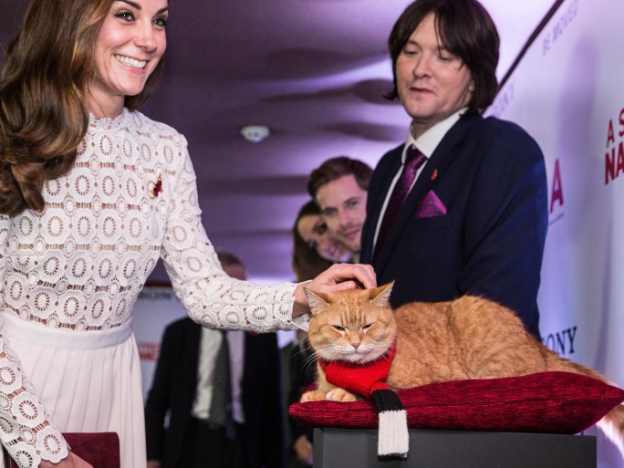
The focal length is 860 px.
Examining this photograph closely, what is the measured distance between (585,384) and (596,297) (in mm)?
1506

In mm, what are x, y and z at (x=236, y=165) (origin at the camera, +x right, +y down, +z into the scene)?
(-573, -521, 6534)

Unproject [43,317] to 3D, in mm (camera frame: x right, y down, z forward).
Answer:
(-513, 159, 1623)

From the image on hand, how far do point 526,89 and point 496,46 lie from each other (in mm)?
1541

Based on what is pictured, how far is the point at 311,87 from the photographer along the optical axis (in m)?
5.04

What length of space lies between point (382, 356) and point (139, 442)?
0.54m

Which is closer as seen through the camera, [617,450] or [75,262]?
[75,262]

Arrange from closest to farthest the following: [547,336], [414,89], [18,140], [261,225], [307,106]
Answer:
[18,140] → [414,89] → [547,336] → [307,106] → [261,225]

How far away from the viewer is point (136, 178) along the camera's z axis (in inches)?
69.3

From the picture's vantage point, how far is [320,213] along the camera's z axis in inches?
180

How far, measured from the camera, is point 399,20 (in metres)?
2.68

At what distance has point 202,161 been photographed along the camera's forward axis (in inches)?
254

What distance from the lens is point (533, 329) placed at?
2138 millimetres

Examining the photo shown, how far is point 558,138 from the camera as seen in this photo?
3.44 m

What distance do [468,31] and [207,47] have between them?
2.22m

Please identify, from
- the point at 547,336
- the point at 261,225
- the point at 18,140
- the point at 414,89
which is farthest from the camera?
the point at 261,225

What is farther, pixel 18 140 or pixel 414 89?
pixel 414 89

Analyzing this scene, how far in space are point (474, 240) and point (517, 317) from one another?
234 mm

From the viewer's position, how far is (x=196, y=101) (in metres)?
5.27

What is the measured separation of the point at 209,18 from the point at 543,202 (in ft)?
7.92

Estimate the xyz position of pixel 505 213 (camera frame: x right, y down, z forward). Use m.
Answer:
(0.47, -0.05, 2.13)

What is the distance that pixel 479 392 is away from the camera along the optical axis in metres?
1.50

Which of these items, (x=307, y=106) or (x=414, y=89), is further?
(x=307, y=106)
